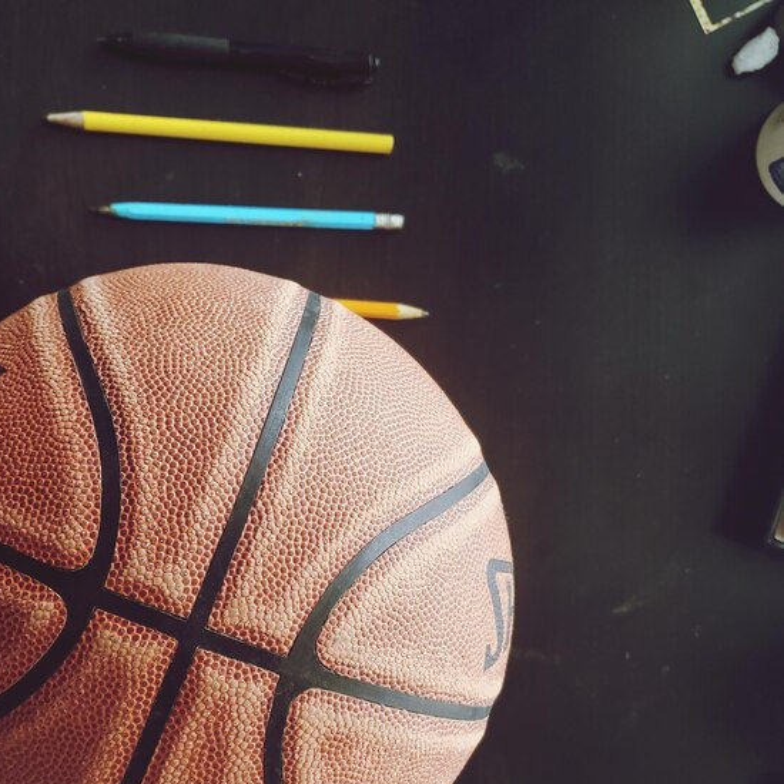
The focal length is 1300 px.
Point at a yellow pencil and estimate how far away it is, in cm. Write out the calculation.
Pixel: (224, 131)
Edges: (47, 117), (392, 146)
Size in pixels = sqrt((392 - 47)**2 + (146 - 117)**2) = 346 px
Physical size ~ 17.3 cm
Distance from the camera = focal length * physical size / size in pixels = 1300 * 17.3 / 346 = 65.0 cm
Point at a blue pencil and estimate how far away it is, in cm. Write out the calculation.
Pixel: (248, 215)
Edges: (94, 210), (402, 221)
Size in pixels = sqrt((402 - 94)**2 + (221 - 210)**2) = 308 px
Physical size ~ 15.4 cm
Distance from the camera = focal length * physical size / size in pixels = 1300 * 15.4 / 308 = 65.0 cm
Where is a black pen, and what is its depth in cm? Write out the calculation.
Pixel: (248, 57)
Edges: (100, 37), (374, 71)
Size in pixels = sqrt((374 - 100)**2 + (71 - 37)**2) = 276 px
Physical size ~ 13.8 cm
Distance from the camera = focal length * physical size / size in pixels = 1300 * 13.8 / 276 = 65.0 cm
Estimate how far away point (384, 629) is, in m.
0.499
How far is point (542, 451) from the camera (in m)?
0.690
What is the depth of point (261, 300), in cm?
53.1
